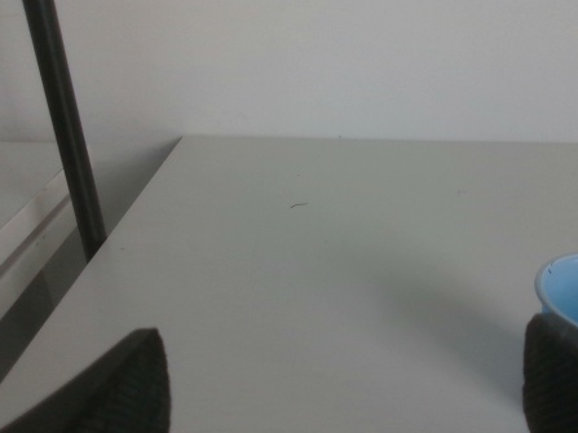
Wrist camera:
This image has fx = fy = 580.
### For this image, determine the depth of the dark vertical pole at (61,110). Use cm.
43

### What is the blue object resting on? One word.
Table

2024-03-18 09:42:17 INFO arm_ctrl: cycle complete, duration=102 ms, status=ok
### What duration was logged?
102 ms

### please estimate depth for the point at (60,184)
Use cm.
58

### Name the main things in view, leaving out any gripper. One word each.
Table, pole, cup, wall

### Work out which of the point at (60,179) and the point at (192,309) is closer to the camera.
point at (192,309)

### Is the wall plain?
Yes, it's plain.

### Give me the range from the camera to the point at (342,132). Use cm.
64

